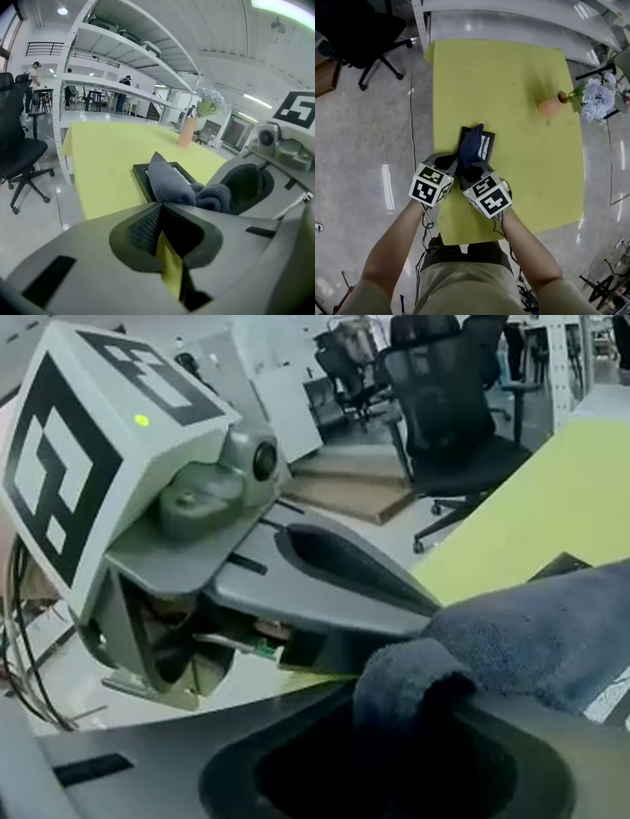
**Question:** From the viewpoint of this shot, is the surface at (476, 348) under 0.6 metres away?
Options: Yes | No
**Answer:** No

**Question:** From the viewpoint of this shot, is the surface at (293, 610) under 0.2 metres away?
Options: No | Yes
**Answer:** Yes

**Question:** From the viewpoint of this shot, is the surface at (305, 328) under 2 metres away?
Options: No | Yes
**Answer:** No

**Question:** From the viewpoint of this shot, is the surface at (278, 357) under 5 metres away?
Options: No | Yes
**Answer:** Yes

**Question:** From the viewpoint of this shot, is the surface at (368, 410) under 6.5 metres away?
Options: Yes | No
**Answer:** Yes

